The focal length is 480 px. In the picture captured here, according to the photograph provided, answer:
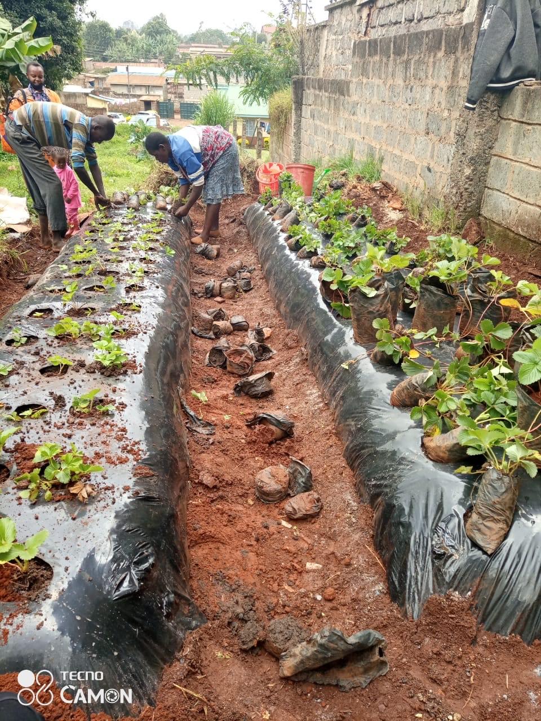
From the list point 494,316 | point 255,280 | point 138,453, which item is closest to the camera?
point 138,453

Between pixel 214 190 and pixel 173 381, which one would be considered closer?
pixel 173 381

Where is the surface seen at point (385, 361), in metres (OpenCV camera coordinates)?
(0.72, 0.01, 2.99)

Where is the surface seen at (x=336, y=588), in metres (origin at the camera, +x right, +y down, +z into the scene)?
(0.31, 1.06, 2.23)

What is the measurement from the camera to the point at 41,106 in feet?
18.1

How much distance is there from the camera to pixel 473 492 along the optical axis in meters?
2.01

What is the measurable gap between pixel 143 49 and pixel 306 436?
6620 centimetres

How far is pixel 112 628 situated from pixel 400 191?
6438 millimetres

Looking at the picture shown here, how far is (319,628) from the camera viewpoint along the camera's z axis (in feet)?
6.74

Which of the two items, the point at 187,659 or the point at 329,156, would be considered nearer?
the point at 187,659

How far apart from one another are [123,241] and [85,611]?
435 centimetres

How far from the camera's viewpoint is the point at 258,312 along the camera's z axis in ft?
17.7

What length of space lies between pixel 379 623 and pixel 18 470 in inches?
64.9

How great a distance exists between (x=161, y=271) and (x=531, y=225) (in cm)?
350

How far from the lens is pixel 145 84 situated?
1553 inches

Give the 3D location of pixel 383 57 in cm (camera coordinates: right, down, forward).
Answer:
(166, -445, 702)

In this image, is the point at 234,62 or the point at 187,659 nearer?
the point at 187,659

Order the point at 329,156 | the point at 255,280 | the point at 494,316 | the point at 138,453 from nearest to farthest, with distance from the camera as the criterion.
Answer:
1. the point at 138,453
2. the point at 494,316
3. the point at 255,280
4. the point at 329,156

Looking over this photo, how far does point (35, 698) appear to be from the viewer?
1.41 meters

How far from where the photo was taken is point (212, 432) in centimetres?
323

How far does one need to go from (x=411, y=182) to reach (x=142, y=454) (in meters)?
5.47

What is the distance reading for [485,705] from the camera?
166 cm

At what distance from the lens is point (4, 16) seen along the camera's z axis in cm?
1420
